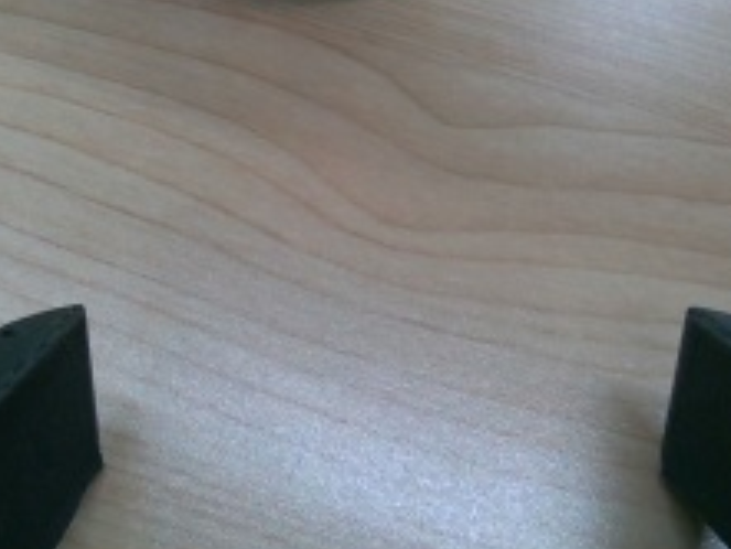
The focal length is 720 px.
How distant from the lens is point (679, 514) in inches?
3.95

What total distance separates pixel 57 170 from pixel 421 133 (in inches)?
2.57

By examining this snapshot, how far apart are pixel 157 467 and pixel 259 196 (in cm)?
4.9

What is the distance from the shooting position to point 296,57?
0.463 ft

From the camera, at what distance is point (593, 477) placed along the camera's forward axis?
4.02 inches

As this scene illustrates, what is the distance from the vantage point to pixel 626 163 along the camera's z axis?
0.132m

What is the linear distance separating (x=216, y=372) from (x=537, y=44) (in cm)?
9.1

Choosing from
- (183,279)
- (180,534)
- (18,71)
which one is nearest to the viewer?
(180,534)

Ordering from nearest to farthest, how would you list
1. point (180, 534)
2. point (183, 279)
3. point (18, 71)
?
point (180, 534), point (183, 279), point (18, 71)

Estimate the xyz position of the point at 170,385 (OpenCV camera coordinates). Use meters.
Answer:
(-0.029, 0.017, 0.105)

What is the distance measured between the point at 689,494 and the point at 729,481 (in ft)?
0.055

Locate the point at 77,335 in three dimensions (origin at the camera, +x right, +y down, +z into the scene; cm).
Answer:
(-3.3, 0.7, 8.1)

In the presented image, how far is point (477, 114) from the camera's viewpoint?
0.447ft

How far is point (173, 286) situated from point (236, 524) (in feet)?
0.129

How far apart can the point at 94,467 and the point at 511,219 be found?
0.077 m

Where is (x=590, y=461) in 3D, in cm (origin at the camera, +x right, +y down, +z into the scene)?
(3.2, 2.7, 10.3)

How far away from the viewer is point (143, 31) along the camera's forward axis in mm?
143

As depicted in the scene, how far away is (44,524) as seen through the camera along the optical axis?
72 mm

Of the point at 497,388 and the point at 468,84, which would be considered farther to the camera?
the point at 468,84

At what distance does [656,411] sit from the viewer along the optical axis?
4.25 inches

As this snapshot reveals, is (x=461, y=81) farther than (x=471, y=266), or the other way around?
(x=461, y=81)

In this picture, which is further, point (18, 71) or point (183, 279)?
point (18, 71)

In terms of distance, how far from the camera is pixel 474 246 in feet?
0.397
